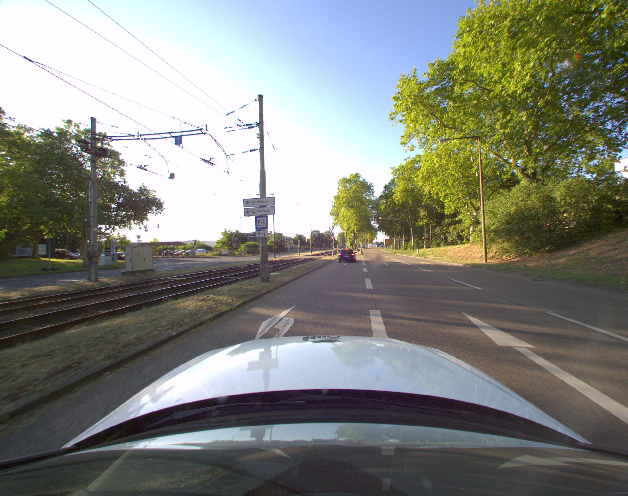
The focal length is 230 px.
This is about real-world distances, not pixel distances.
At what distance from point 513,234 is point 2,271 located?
4373 centimetres

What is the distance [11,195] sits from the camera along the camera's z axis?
71.1 feet

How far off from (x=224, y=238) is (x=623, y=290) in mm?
63010

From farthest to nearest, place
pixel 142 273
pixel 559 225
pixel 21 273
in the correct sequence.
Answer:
pixel 21 273 > pixel 559 225 > pixel 142 273

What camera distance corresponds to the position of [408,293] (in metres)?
7.74

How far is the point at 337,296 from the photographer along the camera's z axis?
7371mm

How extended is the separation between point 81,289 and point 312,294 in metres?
10.1

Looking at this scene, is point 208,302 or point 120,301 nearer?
point 208,302

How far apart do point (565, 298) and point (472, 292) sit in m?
2.18

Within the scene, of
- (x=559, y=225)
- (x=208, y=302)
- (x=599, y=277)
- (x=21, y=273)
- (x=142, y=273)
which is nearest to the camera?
(x=208, y=302)

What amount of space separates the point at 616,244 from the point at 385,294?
14319 millimetres

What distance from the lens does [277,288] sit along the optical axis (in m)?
8.78

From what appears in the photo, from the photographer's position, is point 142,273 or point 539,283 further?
point 142,273

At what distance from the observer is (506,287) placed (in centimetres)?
850

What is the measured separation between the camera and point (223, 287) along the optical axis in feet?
29.3

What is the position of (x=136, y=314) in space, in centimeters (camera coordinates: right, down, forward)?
(-411, 151, 530)

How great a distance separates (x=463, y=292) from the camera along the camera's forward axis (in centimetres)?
774

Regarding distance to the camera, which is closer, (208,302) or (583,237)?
(208,302)

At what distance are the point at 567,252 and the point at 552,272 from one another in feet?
18.0

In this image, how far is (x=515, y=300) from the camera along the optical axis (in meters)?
6.41

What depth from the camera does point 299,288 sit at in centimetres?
898

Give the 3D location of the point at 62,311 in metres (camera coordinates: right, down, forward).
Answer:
(-7.23, 1.79, 6.63)

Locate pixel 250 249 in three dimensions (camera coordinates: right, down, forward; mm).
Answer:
(-20228, 823, 69685)
